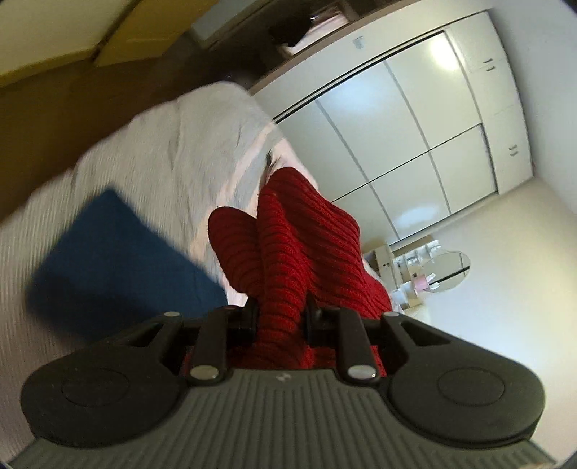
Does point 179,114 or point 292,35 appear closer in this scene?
point 179,114

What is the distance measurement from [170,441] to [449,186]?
258.3 cm

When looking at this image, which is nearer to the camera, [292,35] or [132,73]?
[132,73]

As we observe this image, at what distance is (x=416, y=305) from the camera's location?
6.344 ft

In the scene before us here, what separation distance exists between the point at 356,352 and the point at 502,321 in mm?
2283

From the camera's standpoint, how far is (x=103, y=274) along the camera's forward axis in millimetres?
287

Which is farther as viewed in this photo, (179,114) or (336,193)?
(336,193)

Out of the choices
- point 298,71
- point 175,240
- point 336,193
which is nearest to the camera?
point 175,240

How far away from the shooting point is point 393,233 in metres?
2.520

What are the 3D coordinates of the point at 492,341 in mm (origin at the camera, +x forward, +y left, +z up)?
(1463, -1559, -810)

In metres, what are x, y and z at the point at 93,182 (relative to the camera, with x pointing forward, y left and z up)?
(0.342, 0.302, 0.081)

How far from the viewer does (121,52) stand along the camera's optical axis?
3.683 ft

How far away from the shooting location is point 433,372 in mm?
55

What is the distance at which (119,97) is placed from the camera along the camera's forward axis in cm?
118.3

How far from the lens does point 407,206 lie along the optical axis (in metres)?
2.297

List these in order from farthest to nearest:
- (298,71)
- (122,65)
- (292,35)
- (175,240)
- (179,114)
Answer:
(292,35)
(298,71)
(122,65)
(179,114)
(175,240)

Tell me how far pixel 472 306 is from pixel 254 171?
80.03 inches

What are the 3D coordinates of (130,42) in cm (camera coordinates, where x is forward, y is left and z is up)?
(109.3, 91.0, 112.4)

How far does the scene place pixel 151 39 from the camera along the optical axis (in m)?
1.241

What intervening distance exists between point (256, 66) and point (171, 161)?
3.593m

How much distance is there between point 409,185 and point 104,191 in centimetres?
229.4

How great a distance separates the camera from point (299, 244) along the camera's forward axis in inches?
5.50

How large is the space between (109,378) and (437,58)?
7.236 ft
